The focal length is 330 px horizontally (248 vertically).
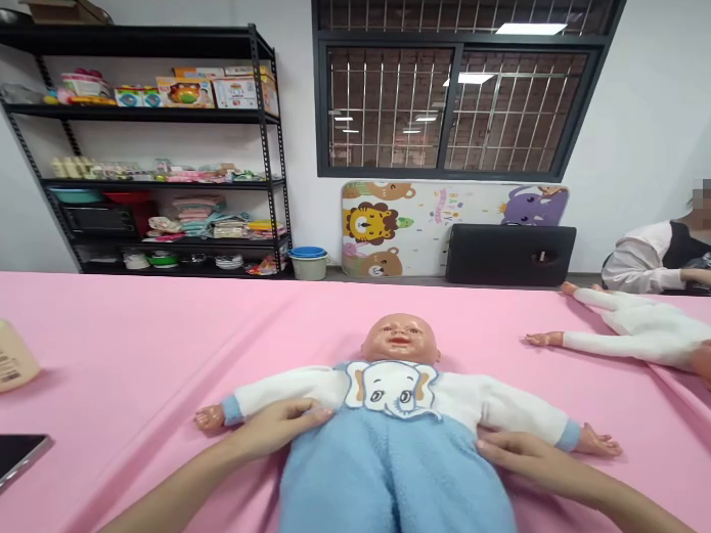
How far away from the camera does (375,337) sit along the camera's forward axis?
44.7cm

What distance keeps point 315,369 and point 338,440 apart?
0.136 meters

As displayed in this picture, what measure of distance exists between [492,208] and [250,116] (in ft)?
5.685

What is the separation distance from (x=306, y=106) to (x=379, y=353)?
2.179m

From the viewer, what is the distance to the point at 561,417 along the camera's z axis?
0.367m

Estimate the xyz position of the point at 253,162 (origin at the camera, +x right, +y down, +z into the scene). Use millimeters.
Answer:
(-684, -932, 2257)

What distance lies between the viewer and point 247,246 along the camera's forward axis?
238.2cm

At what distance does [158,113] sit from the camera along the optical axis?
206.0 centimetres

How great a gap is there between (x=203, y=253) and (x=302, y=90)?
5.152ft

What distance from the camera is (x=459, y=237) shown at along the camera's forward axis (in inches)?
95.11

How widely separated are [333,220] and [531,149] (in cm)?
164.1

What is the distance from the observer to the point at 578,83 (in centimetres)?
199.3

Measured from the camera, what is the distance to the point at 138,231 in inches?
93.27

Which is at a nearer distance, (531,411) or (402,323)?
(531,411)

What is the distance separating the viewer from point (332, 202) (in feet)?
7.354

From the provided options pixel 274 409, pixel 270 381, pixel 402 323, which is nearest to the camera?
pixel 274 409

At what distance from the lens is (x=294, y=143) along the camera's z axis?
2.147m

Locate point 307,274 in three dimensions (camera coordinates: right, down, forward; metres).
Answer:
(-0.345, 0.078, 2.377)

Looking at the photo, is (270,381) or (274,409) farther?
(270,381)

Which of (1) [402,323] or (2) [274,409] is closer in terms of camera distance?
(2) [274,409]

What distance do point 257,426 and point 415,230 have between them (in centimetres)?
217.7

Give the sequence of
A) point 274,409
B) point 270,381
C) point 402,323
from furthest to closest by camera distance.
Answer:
point 402,323 > point 270,381 > point 274,409

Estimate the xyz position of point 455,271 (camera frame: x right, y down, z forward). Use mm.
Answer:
(767, 51, 2475)
